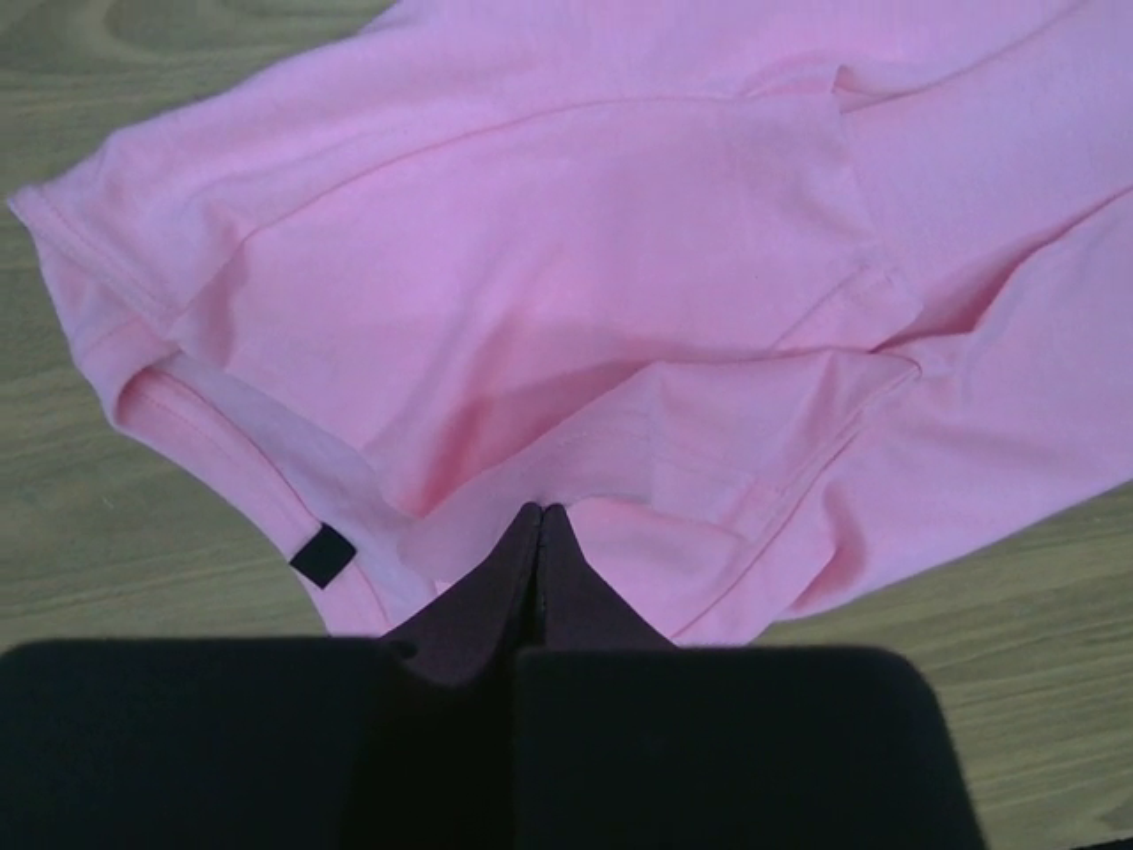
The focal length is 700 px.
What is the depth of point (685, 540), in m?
0.242
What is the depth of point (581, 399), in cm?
23.3
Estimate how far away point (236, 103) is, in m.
0.195
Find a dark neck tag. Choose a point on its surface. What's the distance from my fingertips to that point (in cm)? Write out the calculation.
Where the fingertips would meet: pixel (541, 521), depth: about 14.9 cm
Dark neck tag: pixel (323, 555), depth: about 24.2 cm
Ahead = object depth - fingertip depth = 24.2 - 14.9 = 9.3 cm
Right of the fingertips: about -8.0 cm
Down from the fingertips: about 2.4 cm
Total distance = sqrt(ahead^2 + right^2 + down^2) = sqrt(9.3^2 + (-8.0)^2 + 2.4^2) = 12.5 cm
